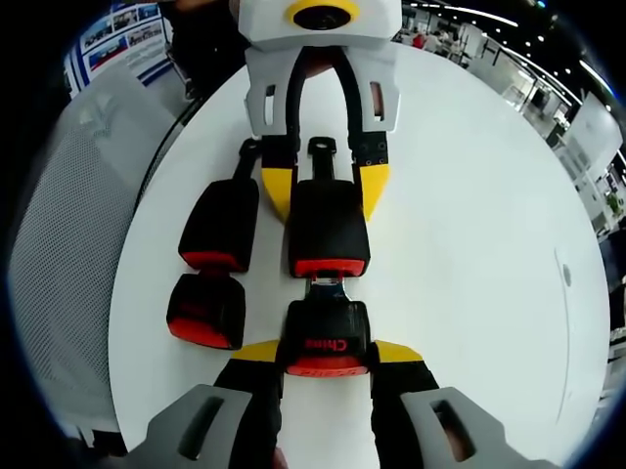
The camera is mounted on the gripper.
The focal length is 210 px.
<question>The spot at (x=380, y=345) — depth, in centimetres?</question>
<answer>10 cm</answer>
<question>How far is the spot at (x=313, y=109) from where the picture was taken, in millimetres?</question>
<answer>260 mm</answer>
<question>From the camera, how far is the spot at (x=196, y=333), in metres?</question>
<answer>0.11 m</answer>
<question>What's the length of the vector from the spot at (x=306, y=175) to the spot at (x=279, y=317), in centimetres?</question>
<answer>13 cm</answer>
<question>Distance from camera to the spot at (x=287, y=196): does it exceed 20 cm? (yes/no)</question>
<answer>No</answer>
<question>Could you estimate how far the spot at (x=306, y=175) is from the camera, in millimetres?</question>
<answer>198 mm</answer>
